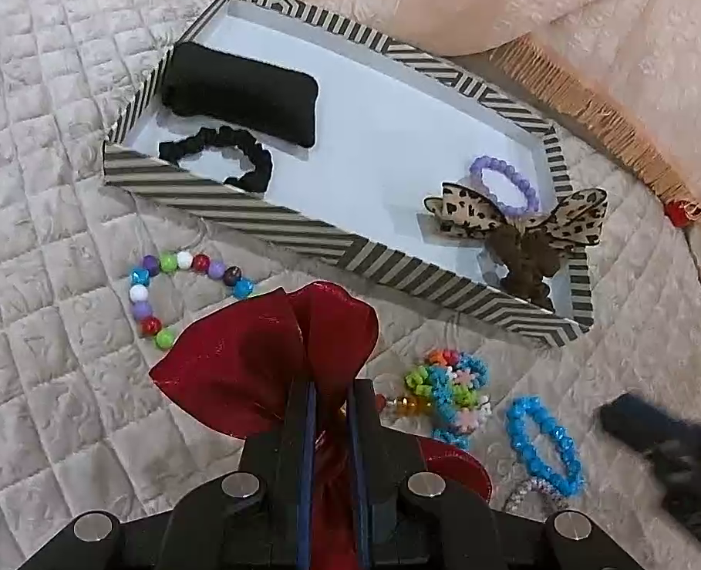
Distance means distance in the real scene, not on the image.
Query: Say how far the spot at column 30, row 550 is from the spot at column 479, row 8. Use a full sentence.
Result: From the spot at column 30, row 550 to the spot at column 479, row 8 it is 54.2 cm.
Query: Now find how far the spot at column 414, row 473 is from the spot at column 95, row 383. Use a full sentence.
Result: The segment joining the spot at column 95, row 383 and the spot at column 414, row 473 has a length of 17.1 cm.
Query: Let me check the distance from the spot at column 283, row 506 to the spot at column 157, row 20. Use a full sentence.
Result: Measured in 3D, the distance from the spot at column 283, row 506 to the spot at column 157, row 20 is 40.3 cm.
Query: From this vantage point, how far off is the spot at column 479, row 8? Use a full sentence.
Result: The spot at column 479, row 8 has a depth from the camera of 40.8 cm.
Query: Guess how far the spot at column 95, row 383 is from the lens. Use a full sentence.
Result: The estimated depth of the spot at column 95, row 383 from the camera is 19.5 cm.
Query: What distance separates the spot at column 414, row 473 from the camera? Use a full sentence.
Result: From the viewpoint of this photo, the spot at column 414, row 473 is 8.5 cm away.
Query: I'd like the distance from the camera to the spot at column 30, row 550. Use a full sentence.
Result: By my estimate, the spot at column 30, row 550 is 14.7 cm from the camera.
